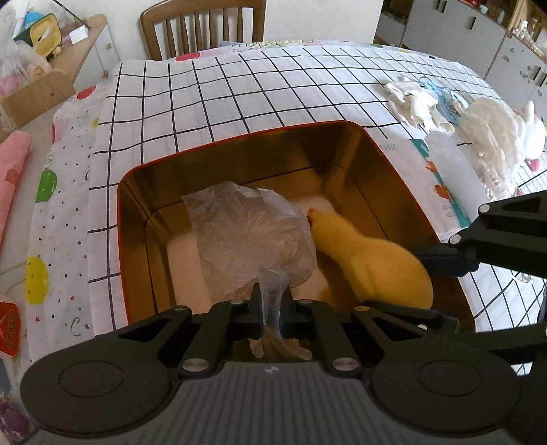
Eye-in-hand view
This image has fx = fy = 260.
(1) Work out how far the point at x=315, y=187 is from the camera's viewpoint. Give it in m. Just the number.
Solution: 0.218
(2) From the camera's point of view, which is nearer: the point at x=304, y=52 or the point at x=232, y=181?
Solution: point at x=232, y=181
(3) distance camera the point at x=141, y=293
Give it in m. Just the number.
Solution: 0.133
(4) distance from camera to the point at x=295, y=193 (m)? Just the number.
Solution: 0.215
(5) Depth reading at the point at x=440, y=377 (m)? Just the number.
Solution: 0.044
(6) How far is it from the point at x=141, y=293 over to the point at x=232, y=181 (m)? Just the number.
Solution: 0.108
